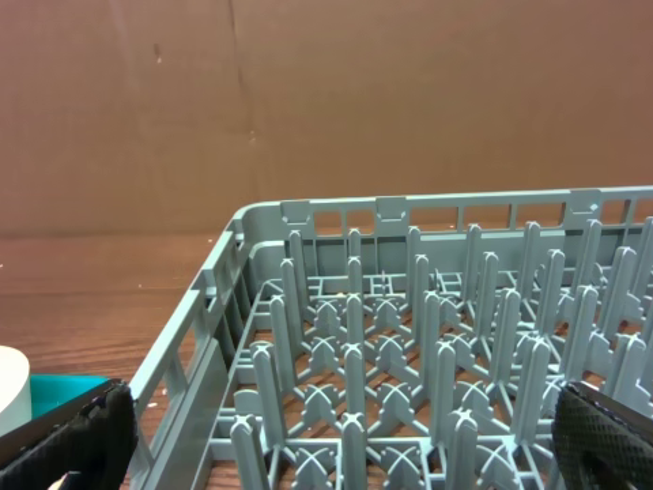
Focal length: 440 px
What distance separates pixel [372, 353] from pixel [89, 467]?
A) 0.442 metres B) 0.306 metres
B

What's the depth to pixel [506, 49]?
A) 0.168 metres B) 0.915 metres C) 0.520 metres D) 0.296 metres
C

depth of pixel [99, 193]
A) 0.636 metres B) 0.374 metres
A

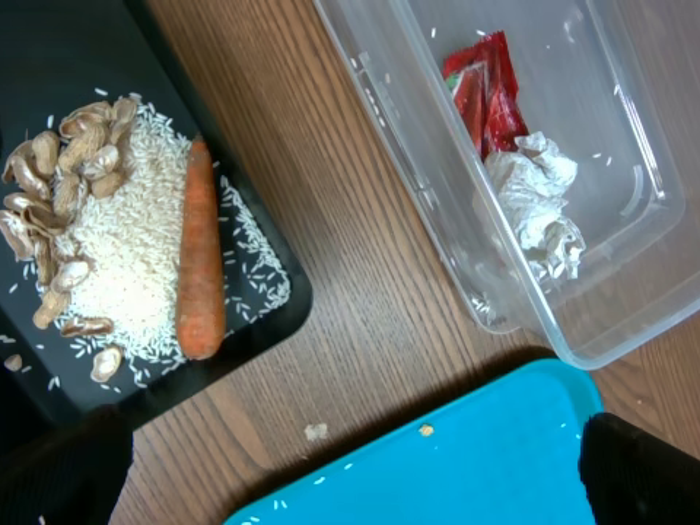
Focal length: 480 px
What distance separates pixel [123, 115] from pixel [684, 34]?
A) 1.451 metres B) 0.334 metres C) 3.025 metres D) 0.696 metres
B

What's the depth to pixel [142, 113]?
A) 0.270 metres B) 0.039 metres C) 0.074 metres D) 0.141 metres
A

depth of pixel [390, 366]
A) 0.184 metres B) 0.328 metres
B

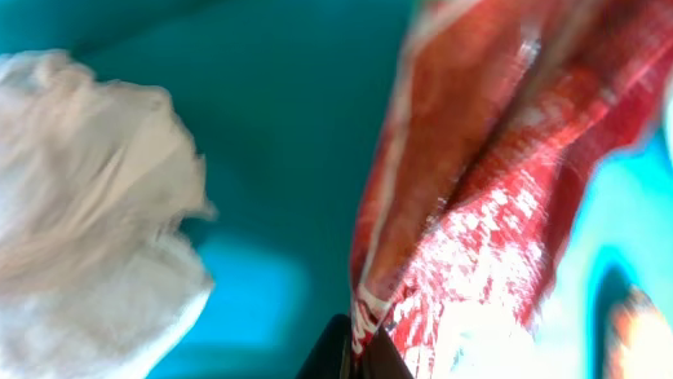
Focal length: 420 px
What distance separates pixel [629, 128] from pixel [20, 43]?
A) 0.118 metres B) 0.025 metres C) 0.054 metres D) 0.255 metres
A

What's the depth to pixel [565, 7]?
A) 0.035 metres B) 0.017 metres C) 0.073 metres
C

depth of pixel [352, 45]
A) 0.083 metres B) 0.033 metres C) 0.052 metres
A

